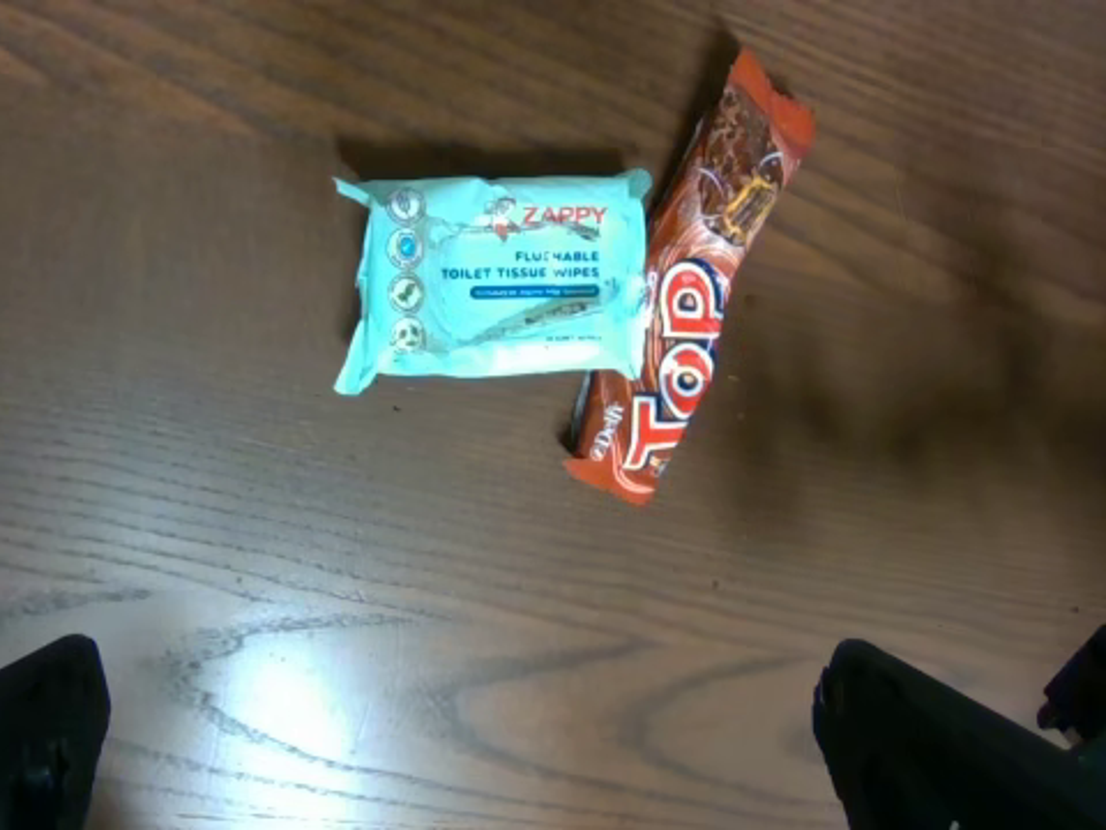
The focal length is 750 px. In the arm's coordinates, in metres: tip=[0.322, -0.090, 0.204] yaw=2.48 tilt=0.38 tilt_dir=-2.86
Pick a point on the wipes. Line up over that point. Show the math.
Wipes: at (487, 275)
Going straight down, the gripper lands at: (333, 424)
Error right in the picture ≈ 0.055 m
Error up in the picture ≈ 0.058 m
Picture right, in the arm's axes = (cos(yaw), sin(yaw)) = (cos(2.48), sin(2.48)) = (-0.789, 0.614)
Picture up, in the arm's axes = (-sin(yaw), cos(yaw)) = (-0.614, -0.789)
Move = error right × picture right + error up × picture up = 0.055 × (-0.789, 0.614) + 0.058 × (-0.614, -0.789) = (-0.079, -0.012) m
New position = tip + move = (0.322, -0.090) + (-0.079, -0.012) = (0.243, -0.102) m
Distance to move = √((-0.079)² + (-0.012)²) = 0.080 m
Already lined up (within 0.02 m)? 0.080 ≥ 0.02, so no
